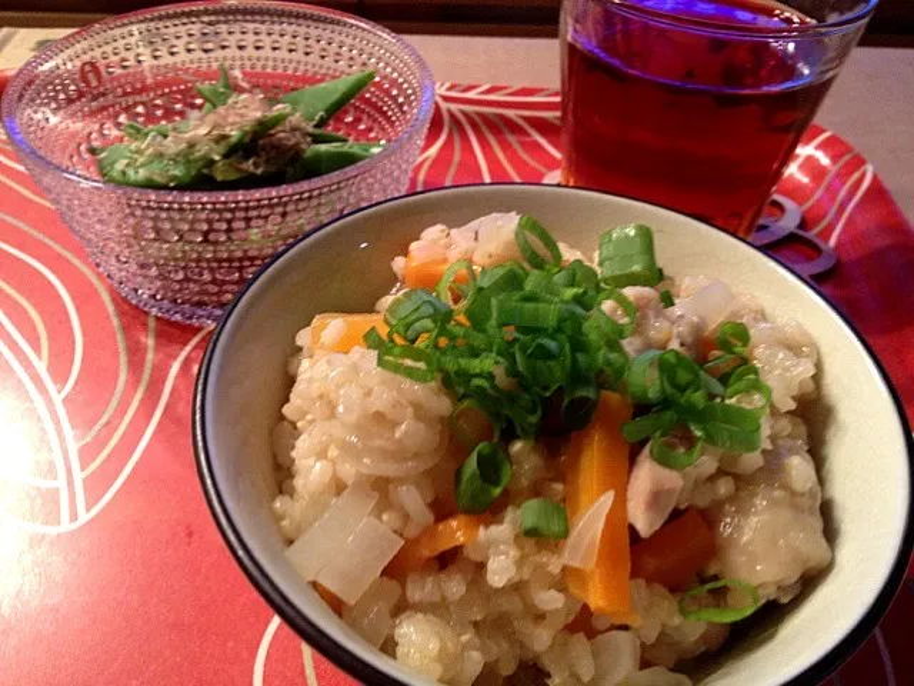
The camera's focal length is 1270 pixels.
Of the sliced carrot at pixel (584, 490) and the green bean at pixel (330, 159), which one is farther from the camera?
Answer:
The green bean
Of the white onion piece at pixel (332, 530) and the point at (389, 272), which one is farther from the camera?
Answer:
The point at (389, 272)
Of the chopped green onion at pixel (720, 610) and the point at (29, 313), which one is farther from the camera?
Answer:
The point at (29, 313)
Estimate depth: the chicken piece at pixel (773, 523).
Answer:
About 20.6 centimeters
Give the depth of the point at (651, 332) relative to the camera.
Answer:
About 22.8 centimeters
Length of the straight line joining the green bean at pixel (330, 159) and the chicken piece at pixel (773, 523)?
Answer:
About 16.1 centimeters
